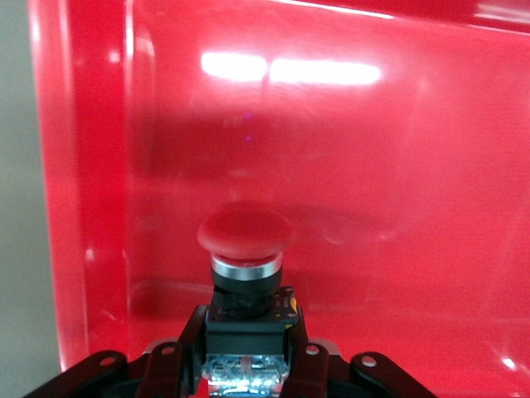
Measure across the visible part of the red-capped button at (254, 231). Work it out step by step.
Physical size ≈ 3.7 cm
Endpoints: (199, 231), (293, 231)
Size in pixels = 293 - 199 = 94 px
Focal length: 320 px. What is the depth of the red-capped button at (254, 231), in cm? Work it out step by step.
Depth = focal length * physical size / size in pixels = 320 * 3.7 / 94 = 12.6 cm
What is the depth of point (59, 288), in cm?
14.3
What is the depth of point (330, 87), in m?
0.153
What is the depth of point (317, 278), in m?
0.184
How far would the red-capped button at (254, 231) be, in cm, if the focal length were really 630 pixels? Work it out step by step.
Depth = focal length * physical size / size in pixels = 630 * 3.7 / 94 = 24.8 cm
